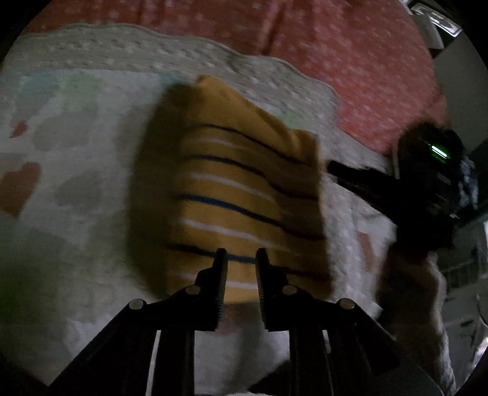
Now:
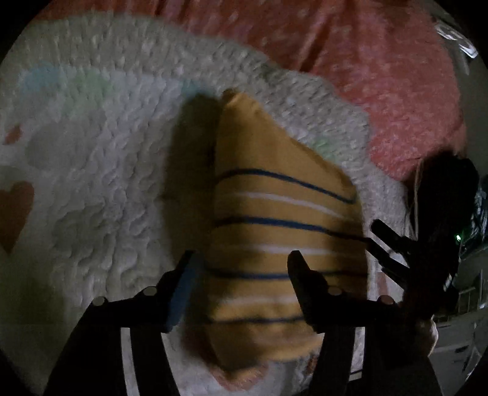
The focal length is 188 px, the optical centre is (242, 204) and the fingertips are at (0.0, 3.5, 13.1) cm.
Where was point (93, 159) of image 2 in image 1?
[90, 139]
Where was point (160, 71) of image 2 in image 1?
[143, 67]
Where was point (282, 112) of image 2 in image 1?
[247, 90]
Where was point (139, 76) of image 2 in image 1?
[125, 73]
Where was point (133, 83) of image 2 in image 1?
[120, 79]
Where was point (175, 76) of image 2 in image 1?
[155, 70]
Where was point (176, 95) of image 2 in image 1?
[157, 85]
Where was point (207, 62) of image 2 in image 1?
[181, 57]
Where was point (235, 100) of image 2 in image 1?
[204, 84]
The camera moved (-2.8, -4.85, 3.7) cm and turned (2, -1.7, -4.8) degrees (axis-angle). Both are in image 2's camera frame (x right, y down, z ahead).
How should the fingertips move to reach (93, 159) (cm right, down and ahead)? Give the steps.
In image 1: (90, 139)
Lens distortion: too large to triangulate
Depth ≈ 15.1 cm
Right of the camera ≈ -16.0 cm
Down from the camera ≈ -4.9 cm
Offset = (right, down, depth) − fingertips = (-16.0, -4.9, 15.1) − (0.0, 3.5, 13.1) = (-16.0, -8.4, 2.0) cm
Is that point where the fingertips would close? no
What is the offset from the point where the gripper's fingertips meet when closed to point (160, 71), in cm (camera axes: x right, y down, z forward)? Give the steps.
In image 1: (143, 67)
Lens distortion: too large to triangulate
Depth ≈ 19.6 cm
Right of the camera ≈ -11.4 cm
Down from the camera ≈ -18.7 cm
Offset = (right, down, depth) − fingertips = (-11.4, -18.7, 19.6) − (0.0, 3.5, 13.1) = (-11.4, -22.2, 6.5) cm
Is that point where the fingertips would close? no
